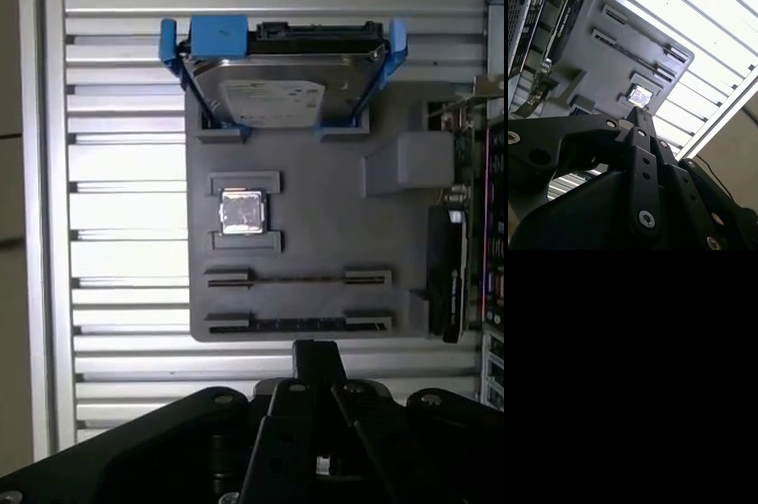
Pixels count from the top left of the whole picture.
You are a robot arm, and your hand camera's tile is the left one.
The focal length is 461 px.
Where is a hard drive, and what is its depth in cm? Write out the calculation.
Position in the image: (277, 91)
Edge pixels: (174, 72), (391, 72)
Apparent span = 391 - 174 = 217 px
Real span ≈ 11.2 cm
Depth = focal length × real span / apparent span = 461 × 11.2 / 217 = 23.8 cm
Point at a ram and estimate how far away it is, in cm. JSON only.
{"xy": [299, 322], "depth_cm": 37.0}
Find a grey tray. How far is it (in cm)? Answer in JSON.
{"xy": [305, 195], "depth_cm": 36.6}
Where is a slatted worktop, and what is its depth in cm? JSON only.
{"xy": [121, 86], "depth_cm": 36.9}
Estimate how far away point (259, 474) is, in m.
0.076
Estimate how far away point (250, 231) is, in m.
0.356
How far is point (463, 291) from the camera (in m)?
0.299
